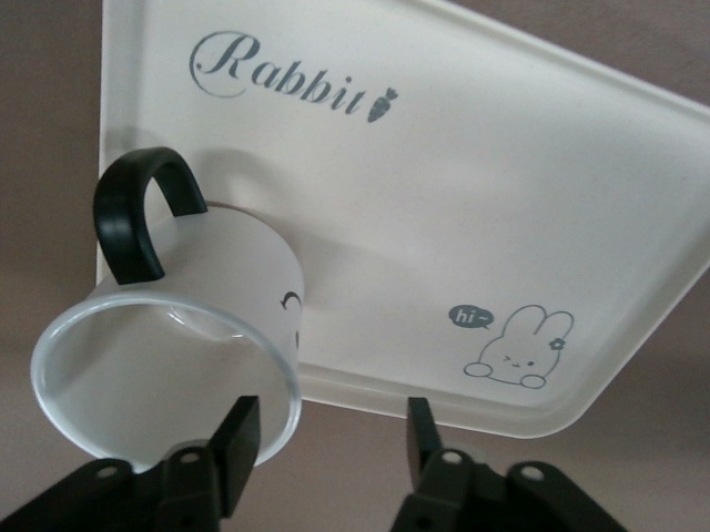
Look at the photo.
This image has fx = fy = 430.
State the up/down offset of the tray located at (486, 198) from the gripper's pointing line in the tool frame. Give it in mm. Tell me briefly. That's 93mm up, gripper frame.
What lateral offset do the fingertips have to make up to be aligned with the white smiley cup, in mm? Tell me briefly. I'd say 82mm left.
what depth is the white smiley cup at
Give it in mm. Tell me briefly. Close to 234mm.
Forward gap along the gripper's pointing direction between gripper tips and the tray, in mm? Tell me briefly. 59mm along the approach axis.
How far must I translate sideways so my jaws align with the tray, in mm? Tell me briefly. 74mm right, more or less.
